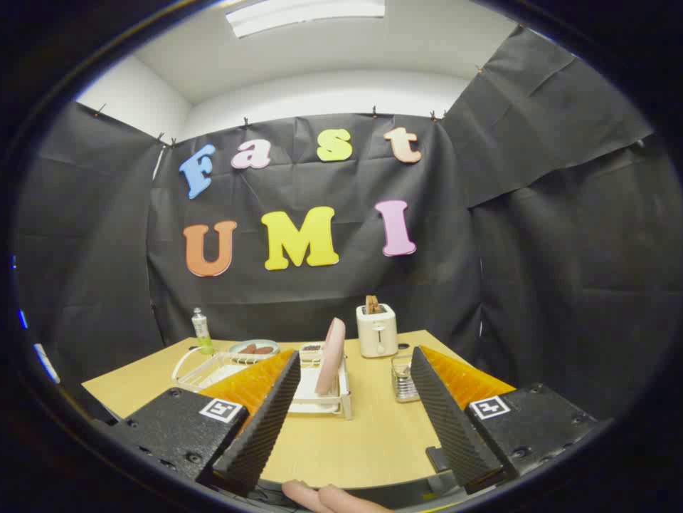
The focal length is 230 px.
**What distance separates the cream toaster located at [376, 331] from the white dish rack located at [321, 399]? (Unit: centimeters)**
37 cm.

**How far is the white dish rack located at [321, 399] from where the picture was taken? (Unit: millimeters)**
345 mm.

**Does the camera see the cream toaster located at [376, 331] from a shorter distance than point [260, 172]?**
Yes.

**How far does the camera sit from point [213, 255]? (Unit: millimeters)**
1033 mm.

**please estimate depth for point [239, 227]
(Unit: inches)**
41 in.

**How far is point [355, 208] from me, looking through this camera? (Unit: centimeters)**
108 cm.

